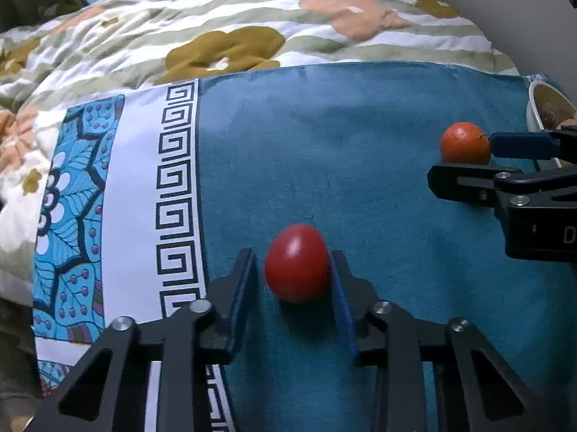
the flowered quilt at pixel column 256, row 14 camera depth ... 53.6 cm.
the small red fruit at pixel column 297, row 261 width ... 2.8 cm.
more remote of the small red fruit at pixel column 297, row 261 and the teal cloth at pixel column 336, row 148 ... The teal cloth.
